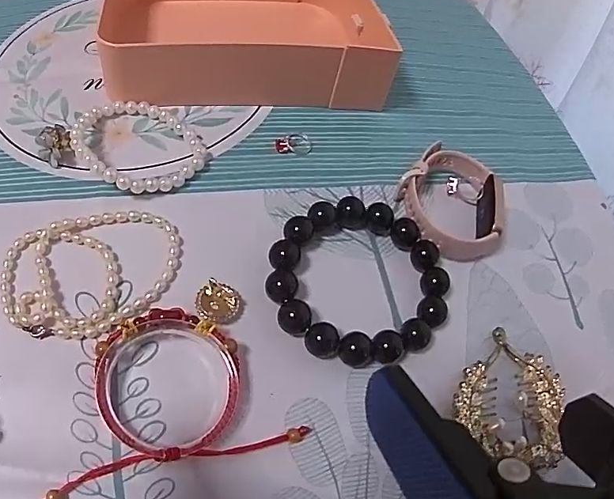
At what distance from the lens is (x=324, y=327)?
20.9 centimetres

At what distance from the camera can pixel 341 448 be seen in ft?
0.64

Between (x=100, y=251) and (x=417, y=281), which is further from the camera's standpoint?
(x=417, y=281)

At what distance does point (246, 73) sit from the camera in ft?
0.87

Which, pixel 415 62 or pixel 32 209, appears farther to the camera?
pixel 415 62

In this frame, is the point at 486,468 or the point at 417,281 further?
the point at 417,281

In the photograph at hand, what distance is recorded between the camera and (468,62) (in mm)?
367

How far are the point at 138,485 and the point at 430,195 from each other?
21.5 centimetres

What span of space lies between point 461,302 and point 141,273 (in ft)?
0.53

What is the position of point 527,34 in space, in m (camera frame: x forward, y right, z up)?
(0.540, 0.301, 0.261)

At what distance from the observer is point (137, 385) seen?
0.19 metres

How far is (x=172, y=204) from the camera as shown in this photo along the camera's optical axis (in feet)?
0.79

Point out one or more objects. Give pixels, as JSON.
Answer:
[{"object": "empty pink box", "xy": [243, 43]}, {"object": "red bangle", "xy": [172, 387]}]

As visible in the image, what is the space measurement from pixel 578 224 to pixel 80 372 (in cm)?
31.1

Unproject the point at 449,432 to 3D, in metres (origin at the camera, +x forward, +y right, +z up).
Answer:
(0.092, 0.031, -0.037)

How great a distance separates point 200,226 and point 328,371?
0.09 meters

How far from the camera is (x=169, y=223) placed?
0.23 meters

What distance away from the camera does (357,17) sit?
321 millimetres
